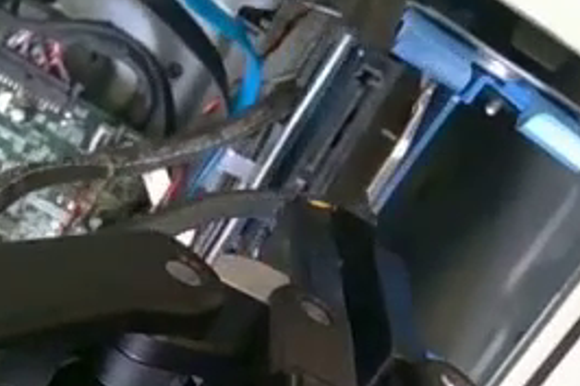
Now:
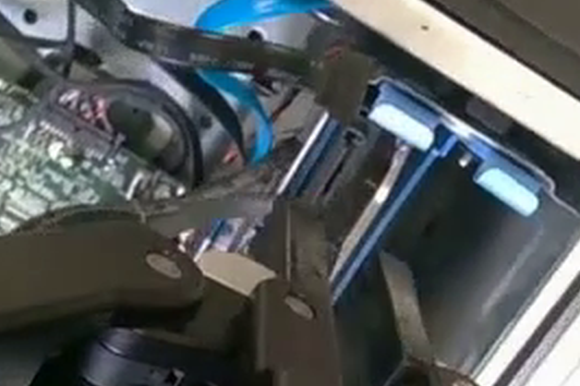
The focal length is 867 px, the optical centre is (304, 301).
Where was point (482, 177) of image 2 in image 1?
[527, 125]
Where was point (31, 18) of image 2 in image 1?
out of view
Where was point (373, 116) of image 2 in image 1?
[397, 50]
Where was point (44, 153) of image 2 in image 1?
out of view
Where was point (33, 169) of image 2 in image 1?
out of view
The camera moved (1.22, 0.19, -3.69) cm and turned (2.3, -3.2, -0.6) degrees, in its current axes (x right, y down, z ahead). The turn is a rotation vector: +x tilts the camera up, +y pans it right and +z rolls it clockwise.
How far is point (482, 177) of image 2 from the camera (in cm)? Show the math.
Same point in image 1: (527, 125)
Lens distortion: small
Without the rotation = (527, 125) rotated by (-2.3, 3.2, 0.6) degrees = (579, 161)
Disparity in x = 579 - 482 = 97 px
Pixels from centre = 579 - 304 = 275 px
Depth = (focal length * move right - pixels from centre * move ahead) / disparity = (867 * 1.22 - 275 * (-3.69)) / 97 = (1057.74 - (-1014.75)) / 97 = 2072.49 / 97 = 21.4 cm
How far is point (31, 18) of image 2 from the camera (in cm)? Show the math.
Same point in image 1: out of view, so can't triangulate
Estimated depth ~ 35.5 cm
